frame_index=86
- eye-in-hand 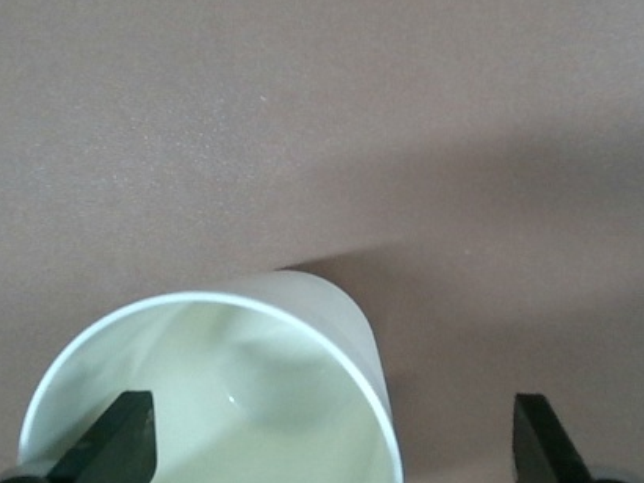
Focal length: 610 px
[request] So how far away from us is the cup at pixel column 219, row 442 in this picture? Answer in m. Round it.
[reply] The cup at pixel column 219, row 442 is at a depth of 0.18 meters.
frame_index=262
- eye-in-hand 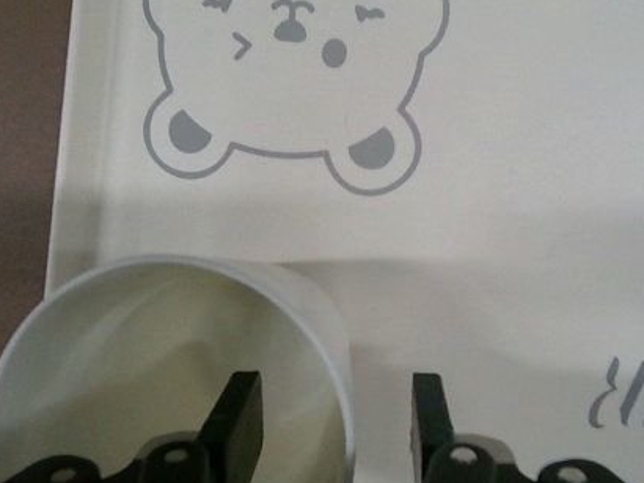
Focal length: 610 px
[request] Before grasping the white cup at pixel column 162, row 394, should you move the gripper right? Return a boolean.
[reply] false
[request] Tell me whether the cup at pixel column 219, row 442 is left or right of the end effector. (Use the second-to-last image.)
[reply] The cup at pixel column 219, row 442 lies to the gripper's left.
